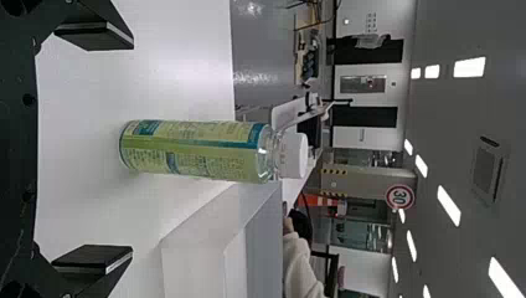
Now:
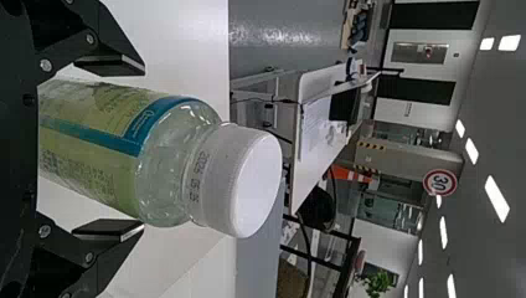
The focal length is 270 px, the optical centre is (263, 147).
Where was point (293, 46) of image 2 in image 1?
[255, 86]
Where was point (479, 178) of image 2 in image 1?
[431, 189]
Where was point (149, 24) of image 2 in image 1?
[195, 77]
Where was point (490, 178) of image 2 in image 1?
[440, 187]
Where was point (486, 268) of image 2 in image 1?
[453, 272]
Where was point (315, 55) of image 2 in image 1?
[274, 92]
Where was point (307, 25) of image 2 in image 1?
[264, 67]
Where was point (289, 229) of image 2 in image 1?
hidden
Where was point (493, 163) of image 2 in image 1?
[441, 173]
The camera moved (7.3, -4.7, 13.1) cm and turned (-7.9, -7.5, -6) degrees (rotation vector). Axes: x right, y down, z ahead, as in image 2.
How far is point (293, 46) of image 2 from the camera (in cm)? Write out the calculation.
In image 1: (255, 86)
Lens distortion: small
With the camera's turn undone = (255, 86) rotated by (7.9, 7.5, 6) degrees = (300, 46)
Parallax in x = 300 - 293 = 7 px, too small to triangulate
Depth ≈ 271.3 cm
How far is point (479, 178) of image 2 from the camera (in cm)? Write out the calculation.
In image 1: (431, 189)
Lens distortion: small
With the camera's turn undone = (431, 189) rotated by (7.9, 7.5, 6) degrees = (477, 174)
Parallax in y = 174 - 178 = -4 px, too small to triangulate
Depth ≈ 506.1 cm
